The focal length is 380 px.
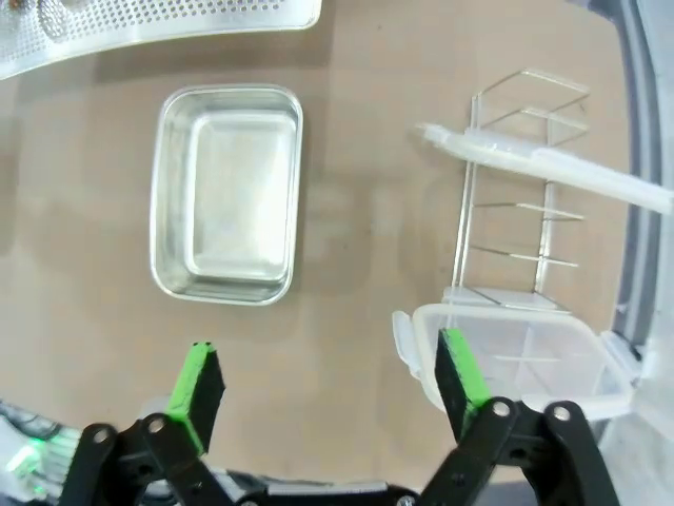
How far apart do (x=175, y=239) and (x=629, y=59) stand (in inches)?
22.67

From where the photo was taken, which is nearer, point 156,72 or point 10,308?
point 156,72

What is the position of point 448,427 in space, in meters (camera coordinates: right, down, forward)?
(0.122, 0.186, 0.384)

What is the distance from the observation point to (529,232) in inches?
13.93

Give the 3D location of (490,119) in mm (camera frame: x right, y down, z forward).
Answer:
(151, -138, 343)

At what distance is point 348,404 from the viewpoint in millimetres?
382

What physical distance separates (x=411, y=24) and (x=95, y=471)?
412 mm

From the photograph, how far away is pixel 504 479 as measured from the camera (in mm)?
402

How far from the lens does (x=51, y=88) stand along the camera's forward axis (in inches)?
13.56

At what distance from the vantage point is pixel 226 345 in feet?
1.237

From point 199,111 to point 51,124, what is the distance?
0.702ft

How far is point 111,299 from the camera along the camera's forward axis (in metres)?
0.374

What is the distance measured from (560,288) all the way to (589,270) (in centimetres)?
4.3

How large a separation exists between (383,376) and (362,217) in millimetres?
162

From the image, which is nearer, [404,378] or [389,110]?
[389,110]

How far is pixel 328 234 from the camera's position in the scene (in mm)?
361

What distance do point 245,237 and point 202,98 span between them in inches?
5.55

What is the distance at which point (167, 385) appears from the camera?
385mm

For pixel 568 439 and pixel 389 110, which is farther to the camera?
pixel 389 110

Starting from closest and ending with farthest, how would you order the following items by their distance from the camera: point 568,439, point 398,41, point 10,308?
point 568,439 < point 398,41 < point 10,308

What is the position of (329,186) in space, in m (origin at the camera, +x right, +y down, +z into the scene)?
(-0.008, -0.068, 0.355)

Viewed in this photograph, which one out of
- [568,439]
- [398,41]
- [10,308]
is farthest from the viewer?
[10,308]

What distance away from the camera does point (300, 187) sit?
35.6 cm
